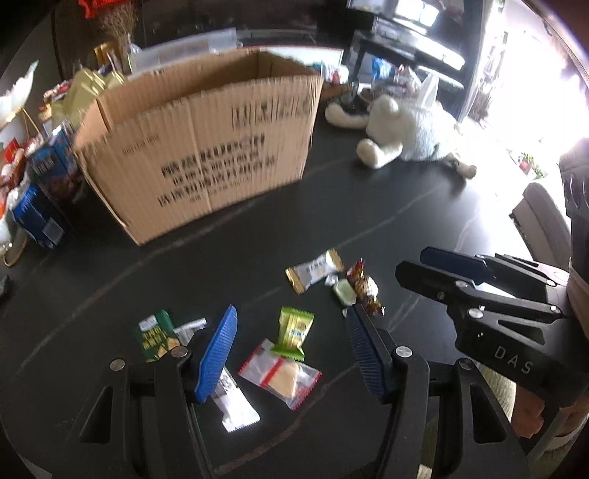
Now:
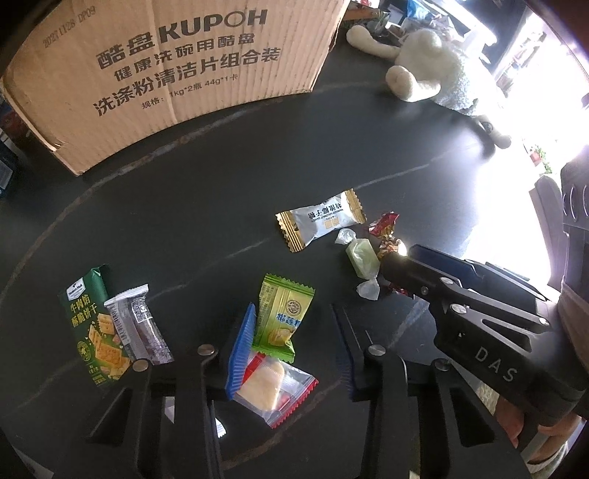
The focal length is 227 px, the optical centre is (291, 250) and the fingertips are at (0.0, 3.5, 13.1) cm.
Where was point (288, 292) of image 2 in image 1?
[297, 316]
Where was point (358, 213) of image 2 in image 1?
[338, 264]
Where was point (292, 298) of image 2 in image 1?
[299, 320]
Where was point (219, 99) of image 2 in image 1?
[239, 194]
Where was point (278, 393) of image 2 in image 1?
[295, 383]
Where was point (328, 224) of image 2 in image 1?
[319, 274]
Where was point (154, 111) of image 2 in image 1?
[197, 204]
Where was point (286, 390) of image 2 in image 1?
[300, 381]
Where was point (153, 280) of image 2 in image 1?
[207, 315]
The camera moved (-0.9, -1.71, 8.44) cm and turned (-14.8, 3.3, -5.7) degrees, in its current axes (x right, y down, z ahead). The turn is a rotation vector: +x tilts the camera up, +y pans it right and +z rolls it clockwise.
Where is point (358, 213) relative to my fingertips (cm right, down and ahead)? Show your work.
Match in image 1: (338, 264)
Lens distortion: small
With the camera's turn undone = (338, 264) rotated by (14.8, -3.3, 5.7) degrees = (326, 209)
Shift in x = 326 - 358 = -32 px
Pixels from centre = 326 - 291 = 35 px
Depth = (focal length · move right - pixels from centre · move ahead) / shift = (227 · (-0.9) - 35 · 8.44) / (-32) = (-204.3 - 295.4) / (-32) = -499.7 / (-32) = 15.6 cm
Right of the camera ≈ 4.8 cm
Down from the camera ≈ -2.6 cm
From the fingertips = (right, down, depth) - fingertips = (4.8, -2.6, 15.6) - (0.0, 3.5, 13.1) = (4.8, -6.1, 2.5) cm
Between the fingers? no
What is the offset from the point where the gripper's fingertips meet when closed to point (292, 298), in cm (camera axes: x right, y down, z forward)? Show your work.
Match in image 1: (299, 320)
Lens distortion: too large to triangulate
Depth ≈ 13.0 cm
Right of the camera = (x - centre x) · depth / focal length = (292 - 291) · 13.0 / 227 = 0.1 cm
Down from the camera = (y - centre y) · depth / focal length = (298 - 250) · 13.0 / 227 = 2.7 cm
From the fingertips = (right, down, depth) - fingertips = (0.1, 2.7, 13.0) - (0.0, 3.5, 13.1) = (0.1, -0.8, -0.1) cm
Between the fingers? yes
